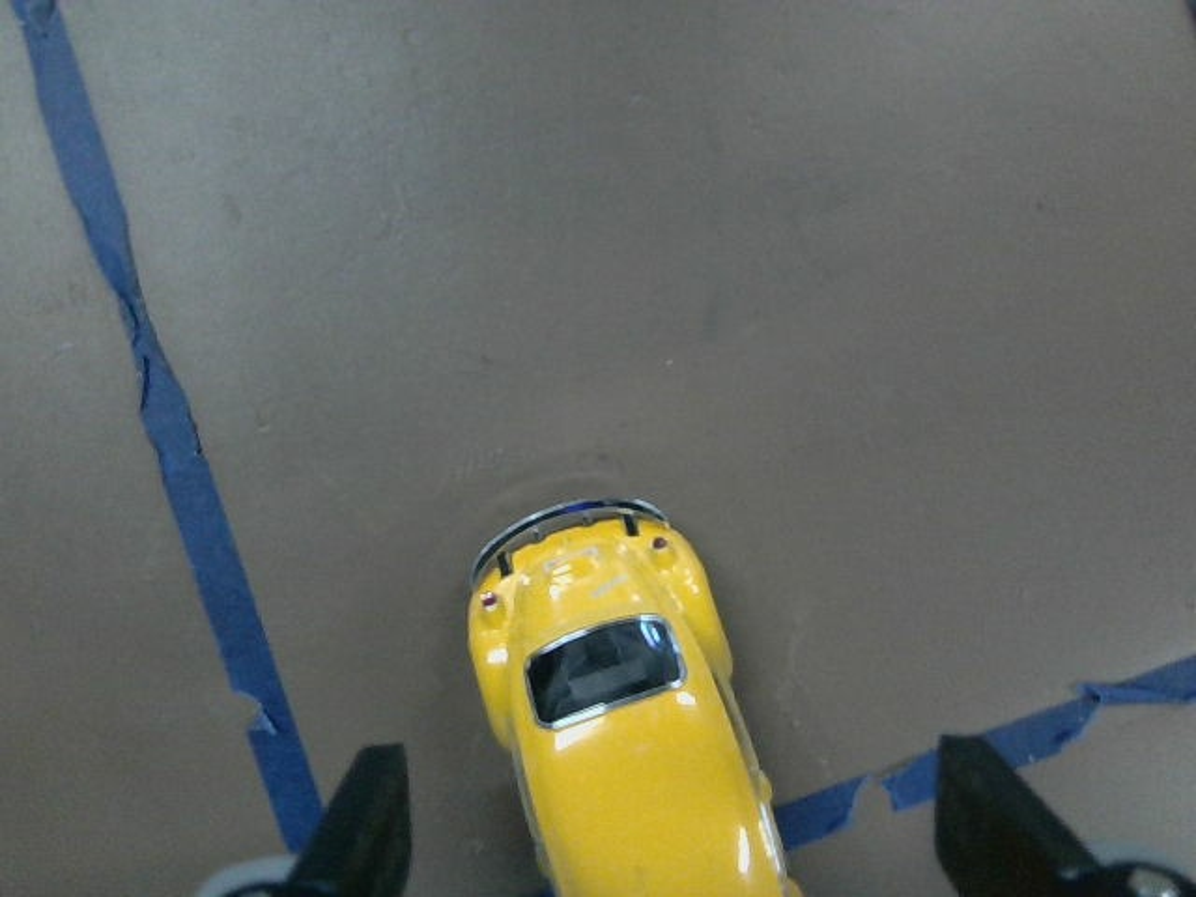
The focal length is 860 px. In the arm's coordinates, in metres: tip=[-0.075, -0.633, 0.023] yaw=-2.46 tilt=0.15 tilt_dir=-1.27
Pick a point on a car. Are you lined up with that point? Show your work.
Car: pixel (600, 653)
Where the gripper would land: (667, 767)
Gap right in the picture ≈ -0.012 m
Gap up in the picture ≈ 0.023 m
Picture right, in the arm's axes = (cos(yaw), sin(yaw)) = (cos(-2.46), sin(-2.46)) = (-0.777, -0.630)
Picture up, in the arm's axes = (-sin(yaw), cos(yaw)) = (0.630, -0.777)
Move = gap right * picture right + gap up * picture up = -0.012 * (-0.777, -0.630) + 0.023 * (0.630, -0.777) = (0.024, -0.010) m
New position = tip + move = (-0.075, -0.633) + (0.024, -0.010) = (-0.051, -0.643) m
Length of the move = sqrt(0.024^2 + (-0.010)^2) = 0.026 m
Lined up (within 0.02 m)? 0.026 >= 0.02, so no
